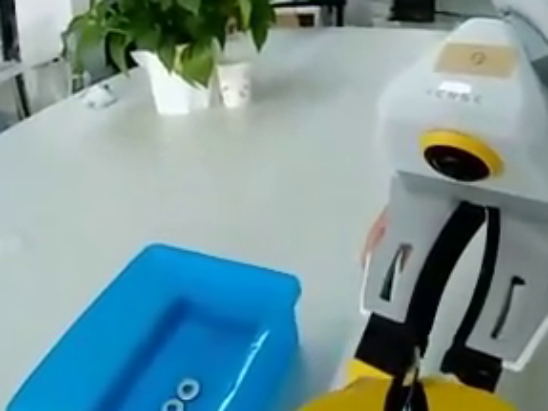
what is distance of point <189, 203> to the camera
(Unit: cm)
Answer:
Its depth is about 43.5 centimeters.
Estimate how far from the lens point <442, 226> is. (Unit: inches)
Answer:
Roughly 6.2 inches.
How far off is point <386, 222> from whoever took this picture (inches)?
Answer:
About 6.9 inches from the camera.
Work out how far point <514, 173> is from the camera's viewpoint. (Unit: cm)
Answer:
I'd say 11.0 centimeters.
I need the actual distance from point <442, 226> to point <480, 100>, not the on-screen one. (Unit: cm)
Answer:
About 7.0 centimeters apart.
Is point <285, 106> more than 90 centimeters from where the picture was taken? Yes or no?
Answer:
No.
